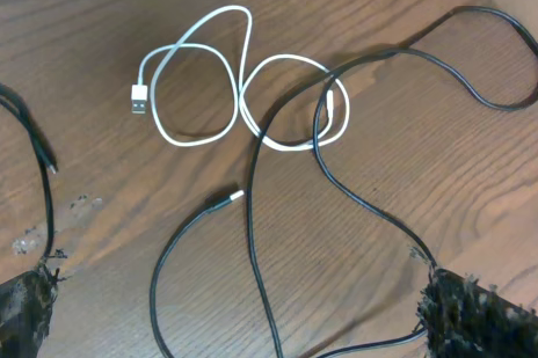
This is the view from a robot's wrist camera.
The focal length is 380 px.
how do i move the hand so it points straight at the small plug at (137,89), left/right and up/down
left 8.5 centimeters, up 0.0 centimeters
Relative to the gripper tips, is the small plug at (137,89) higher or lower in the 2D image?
higher
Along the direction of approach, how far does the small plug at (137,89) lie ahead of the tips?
27.2 centimeters
